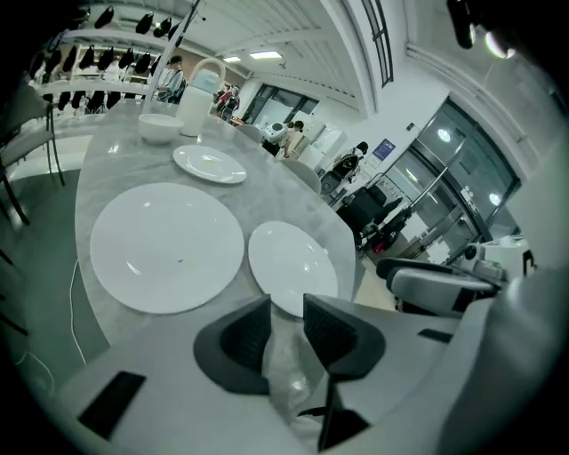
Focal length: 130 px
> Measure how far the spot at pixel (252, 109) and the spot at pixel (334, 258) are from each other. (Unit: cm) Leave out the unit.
579.5
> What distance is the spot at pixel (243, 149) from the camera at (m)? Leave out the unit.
0.442
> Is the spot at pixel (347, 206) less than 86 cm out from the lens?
Nope
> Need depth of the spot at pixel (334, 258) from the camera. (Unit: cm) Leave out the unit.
27.5
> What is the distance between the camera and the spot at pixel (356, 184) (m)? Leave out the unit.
2.505
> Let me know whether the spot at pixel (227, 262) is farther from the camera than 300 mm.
Nope
